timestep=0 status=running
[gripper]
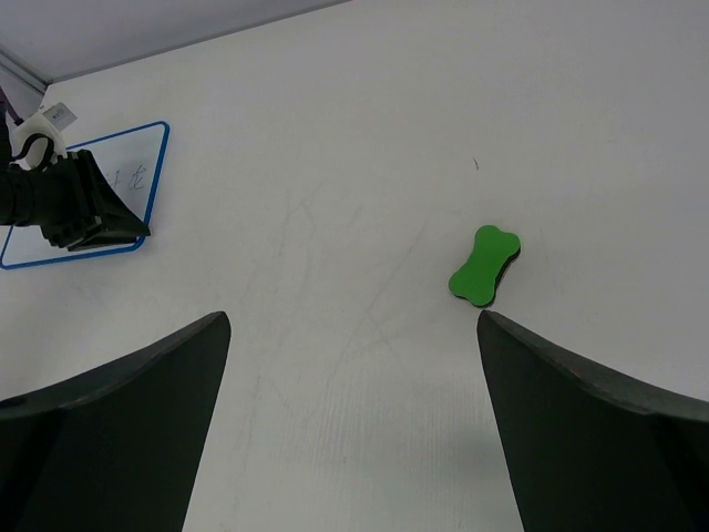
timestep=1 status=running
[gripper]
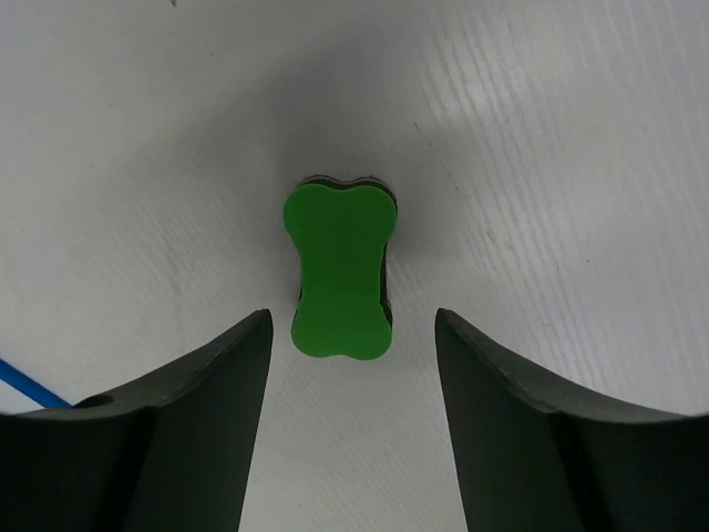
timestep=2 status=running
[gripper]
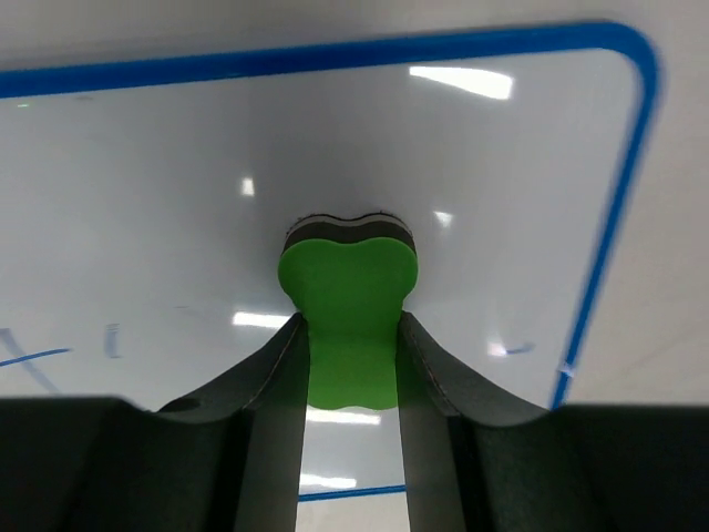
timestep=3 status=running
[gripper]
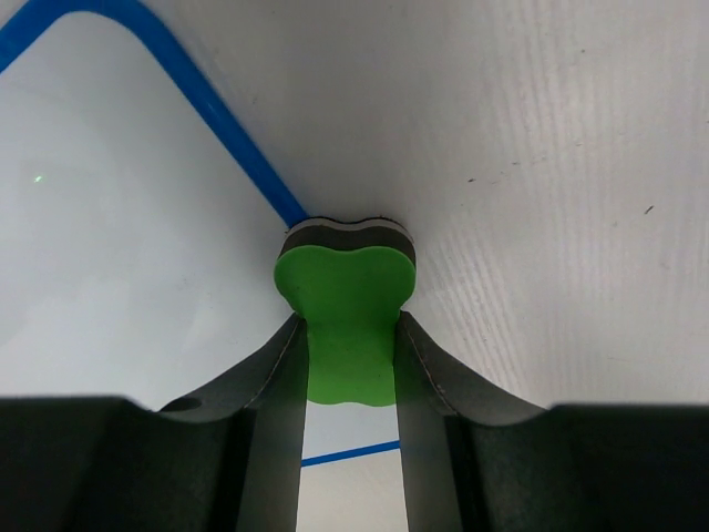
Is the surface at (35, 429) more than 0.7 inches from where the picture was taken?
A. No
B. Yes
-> B
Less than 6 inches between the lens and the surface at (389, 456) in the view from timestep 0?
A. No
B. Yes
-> A
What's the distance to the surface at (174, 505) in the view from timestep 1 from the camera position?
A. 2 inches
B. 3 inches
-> B
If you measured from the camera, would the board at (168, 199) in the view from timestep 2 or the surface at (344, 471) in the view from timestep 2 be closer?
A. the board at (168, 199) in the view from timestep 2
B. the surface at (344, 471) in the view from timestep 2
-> A
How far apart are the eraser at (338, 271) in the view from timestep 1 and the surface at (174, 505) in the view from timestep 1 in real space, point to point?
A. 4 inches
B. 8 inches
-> A
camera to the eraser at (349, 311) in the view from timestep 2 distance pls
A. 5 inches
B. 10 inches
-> A
